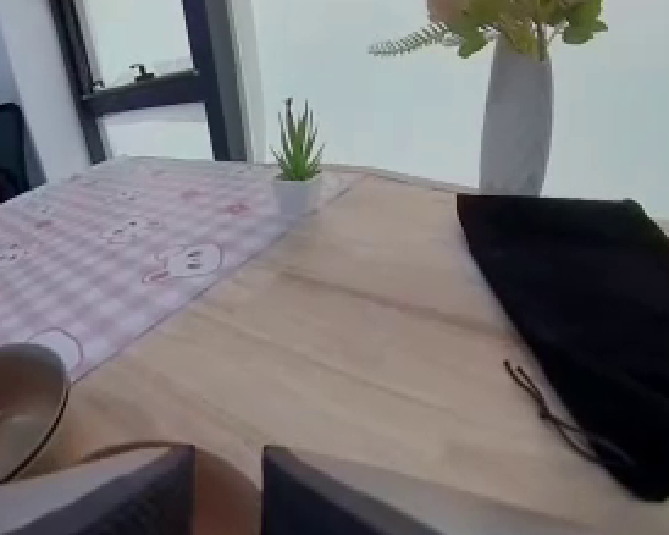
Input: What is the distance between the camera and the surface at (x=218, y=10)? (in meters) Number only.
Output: 0.909
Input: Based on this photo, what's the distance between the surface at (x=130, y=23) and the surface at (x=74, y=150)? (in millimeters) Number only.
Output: 677
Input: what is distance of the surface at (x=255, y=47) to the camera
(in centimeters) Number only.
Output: 99.5
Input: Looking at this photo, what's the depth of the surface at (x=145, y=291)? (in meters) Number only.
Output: 0.323
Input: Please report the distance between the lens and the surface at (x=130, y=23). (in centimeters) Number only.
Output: 112.7
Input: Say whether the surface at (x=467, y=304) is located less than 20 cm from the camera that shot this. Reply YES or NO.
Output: NO.
